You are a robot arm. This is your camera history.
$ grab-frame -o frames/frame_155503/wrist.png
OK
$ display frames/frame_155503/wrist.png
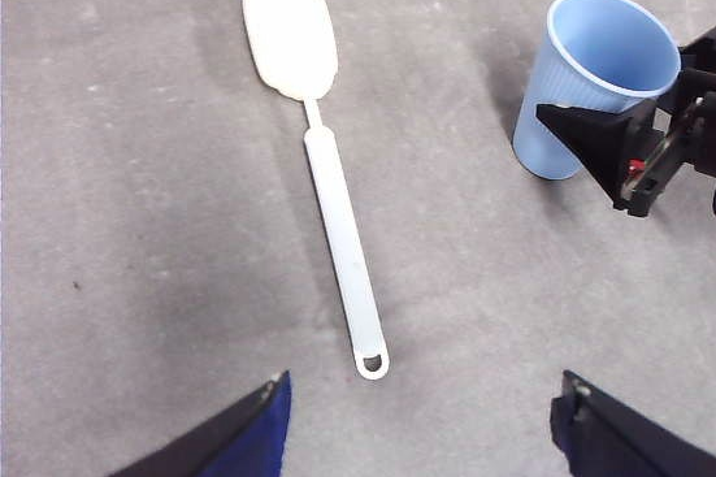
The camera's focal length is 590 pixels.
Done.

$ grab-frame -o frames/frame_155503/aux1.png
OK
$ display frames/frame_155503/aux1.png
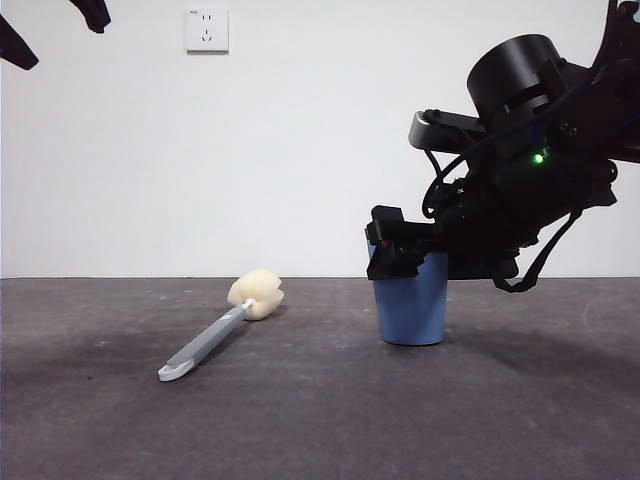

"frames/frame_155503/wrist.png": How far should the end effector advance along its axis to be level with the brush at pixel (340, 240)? 241 millimeters along the approach axis.
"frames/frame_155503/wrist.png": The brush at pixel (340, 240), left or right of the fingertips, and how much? 54 millimeters to the left.
